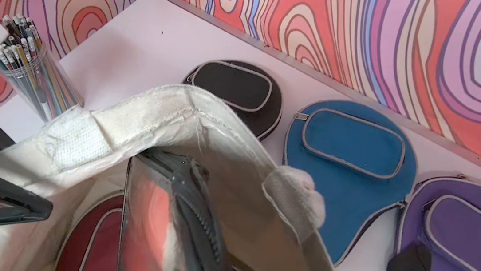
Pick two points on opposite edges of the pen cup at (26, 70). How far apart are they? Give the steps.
Actual size ~ 7.5 cm
Edge pixels: (8, 82), (49, 56)
Size in the image = sqrt((49 - 8)**2 + (82 - 56)**2) = 49 px
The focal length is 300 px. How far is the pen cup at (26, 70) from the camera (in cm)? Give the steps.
Depth = focal length * actual size / size in the image = 300 * 7.5 / 49 = 45.9 cm
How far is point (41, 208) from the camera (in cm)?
20.9
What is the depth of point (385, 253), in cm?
42.9
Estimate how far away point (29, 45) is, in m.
0.453
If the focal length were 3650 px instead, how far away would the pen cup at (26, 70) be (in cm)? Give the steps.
Depth = focal length * actual size / size in the image = 3650 * 7.5 / 49 = 558.7 cm
